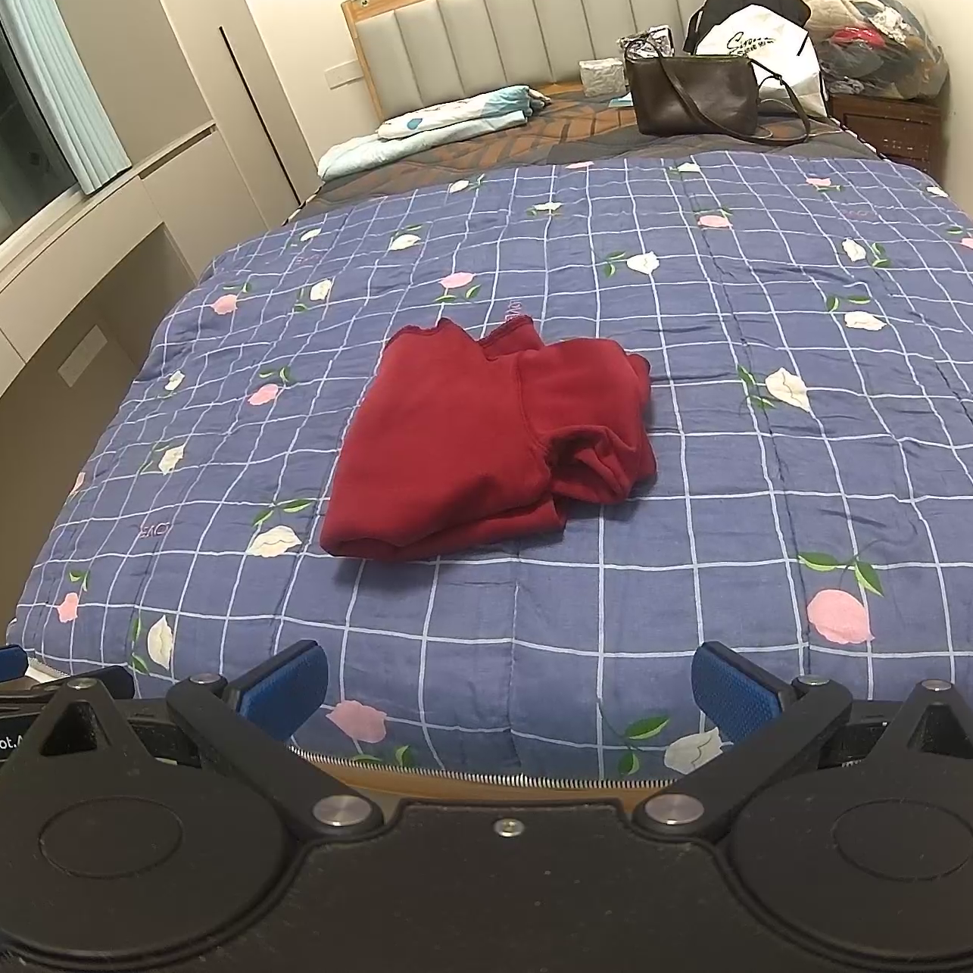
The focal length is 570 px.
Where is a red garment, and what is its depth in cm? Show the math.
Location: (466, 444)
Edge pixels: (344, 444), (645, 426)
Size in pixels = sqrt((645 - 344)**2 + (444 - 426)**2) = 302 px
Real size ~ 25.5 cm
Depth = focal length * real size / size in pixels = 570 * 25.5 / 302 = 48.1 cm
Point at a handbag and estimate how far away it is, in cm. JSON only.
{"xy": [681, 96], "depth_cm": 96.7}
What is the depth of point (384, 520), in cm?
41.8
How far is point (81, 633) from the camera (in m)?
0.514
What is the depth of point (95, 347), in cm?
158.2
